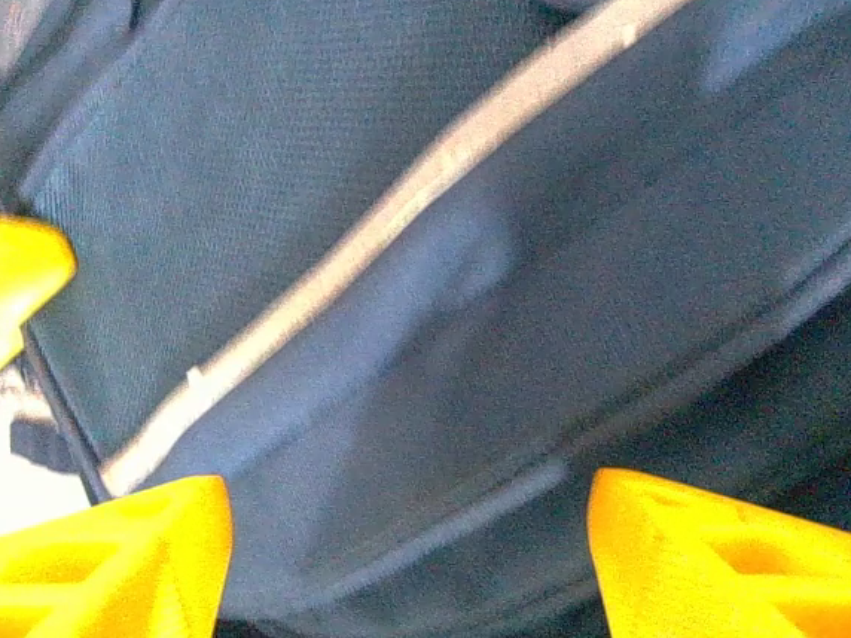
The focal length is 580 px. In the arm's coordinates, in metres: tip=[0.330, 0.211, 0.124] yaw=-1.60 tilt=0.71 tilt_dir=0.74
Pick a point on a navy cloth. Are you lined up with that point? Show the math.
Navy cloth: pixel (372, 149)
Going straight down, the gripper lands at: (480, 461)
Offset right in the picture ≈ -0.026 m
Offset up in the picture ≈ 0.067 m
Picture right, in the arm's axes = (cos(yaw), sin(yaw)) = (cos(-1.60), sin(-1.60)) = (-0.029, -1.000)
Picture up, in the arm's axes = (-sin(yaw), cos(yaw)) = (1.000, -0.029)
Move = offset right * picture right + offset up * picture up = -0.026 * (-0.029, -1.000) + 0.067 * (1.000, -0.029) = (0.068, 0.024) m
Goal = tip + move = (0.330, 0.211) + (0.068, 0.024) = (0.398, 0.235) m
Length of the move = sqrt(0.068^2 + 0.024^2) = 0.072 m
Lined up (within 0.02 m)? 0.072 >= 0.02, so no
